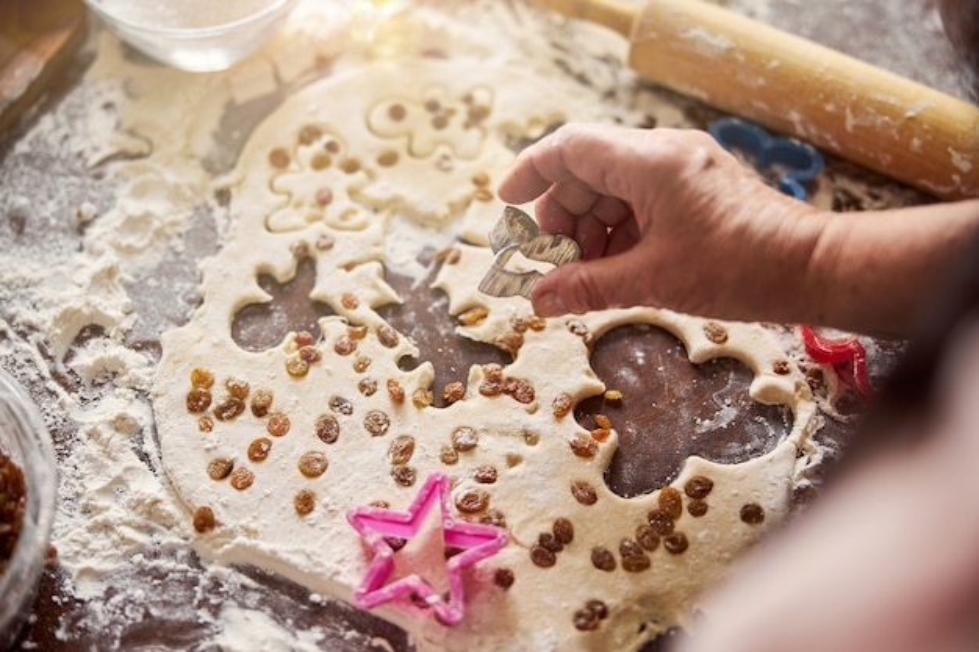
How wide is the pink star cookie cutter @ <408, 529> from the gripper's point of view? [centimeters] About 5.8 cm.
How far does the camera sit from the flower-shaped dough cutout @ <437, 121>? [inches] About 30.6 in.
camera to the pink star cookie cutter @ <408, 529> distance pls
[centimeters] About 62.4 cm.
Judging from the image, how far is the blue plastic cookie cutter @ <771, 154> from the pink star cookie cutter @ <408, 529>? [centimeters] About 29.3 cm.
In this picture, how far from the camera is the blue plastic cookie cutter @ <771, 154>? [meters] About 0.768 m.
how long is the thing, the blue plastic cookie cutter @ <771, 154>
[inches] About 2.4 in.
